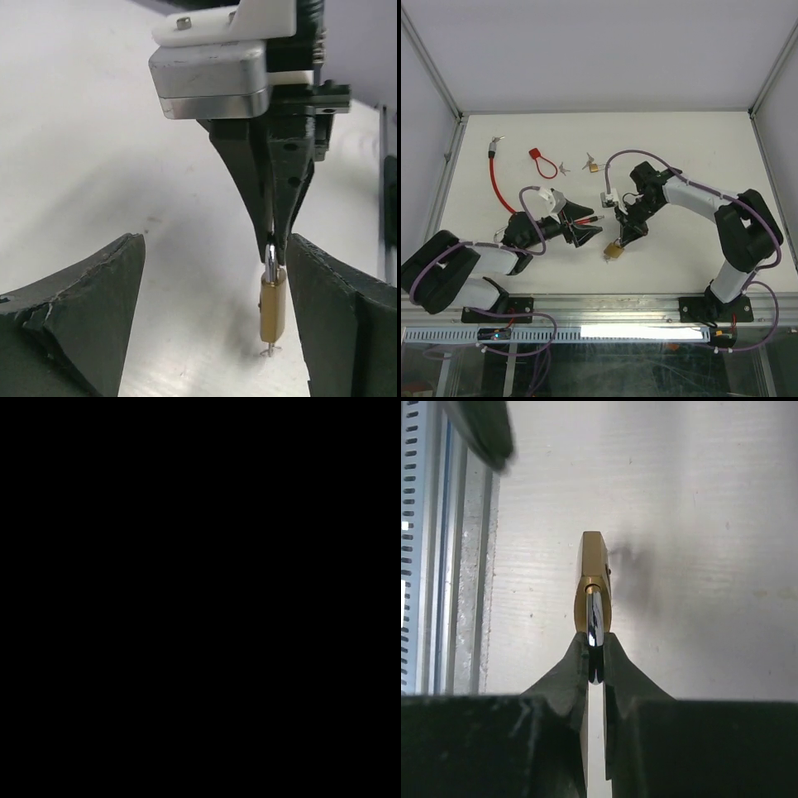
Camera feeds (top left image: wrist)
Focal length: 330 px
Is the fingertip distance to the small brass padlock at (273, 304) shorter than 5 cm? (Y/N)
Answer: N.
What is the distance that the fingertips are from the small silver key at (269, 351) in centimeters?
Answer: 15.0
